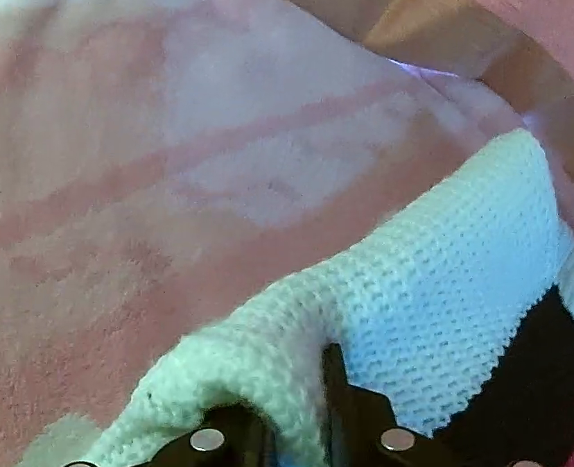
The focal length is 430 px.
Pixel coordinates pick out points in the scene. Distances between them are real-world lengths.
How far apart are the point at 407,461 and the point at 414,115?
0.176m

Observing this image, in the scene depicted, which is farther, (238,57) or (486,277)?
(238,57)

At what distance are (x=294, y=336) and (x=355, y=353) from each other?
0.075 feet

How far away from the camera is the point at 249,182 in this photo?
0.156 m

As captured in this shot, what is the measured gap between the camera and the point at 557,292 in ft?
0.553

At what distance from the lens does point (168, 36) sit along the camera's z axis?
167 millimetres

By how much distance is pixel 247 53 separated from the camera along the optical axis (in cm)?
18.0

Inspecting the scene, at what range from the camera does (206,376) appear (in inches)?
3.58

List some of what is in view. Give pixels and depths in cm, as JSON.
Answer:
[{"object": "white waffle-knit garment", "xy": [412, 281], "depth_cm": 12.4}, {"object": "pink striped towel", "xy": [38, 156], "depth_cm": 12.7}]

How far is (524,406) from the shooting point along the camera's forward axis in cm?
13.3

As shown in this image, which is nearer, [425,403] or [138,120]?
[425,403]

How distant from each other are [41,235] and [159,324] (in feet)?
0.154

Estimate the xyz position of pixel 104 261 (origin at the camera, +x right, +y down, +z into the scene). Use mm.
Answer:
(-56, 8, 123)

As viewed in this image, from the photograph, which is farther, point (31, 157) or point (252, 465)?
point (31, 157)

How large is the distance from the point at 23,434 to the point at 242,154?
121 millimetres

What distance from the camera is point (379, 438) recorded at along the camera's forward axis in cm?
7.7

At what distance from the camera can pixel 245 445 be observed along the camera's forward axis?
0.080m

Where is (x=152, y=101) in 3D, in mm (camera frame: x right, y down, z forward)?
(-51, -50, 153)
